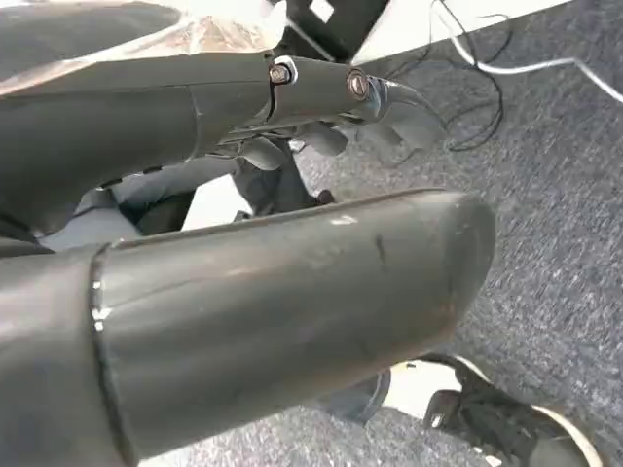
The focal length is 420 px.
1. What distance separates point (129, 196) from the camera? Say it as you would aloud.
Seventy-seven centimetres
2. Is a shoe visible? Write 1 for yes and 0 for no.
1
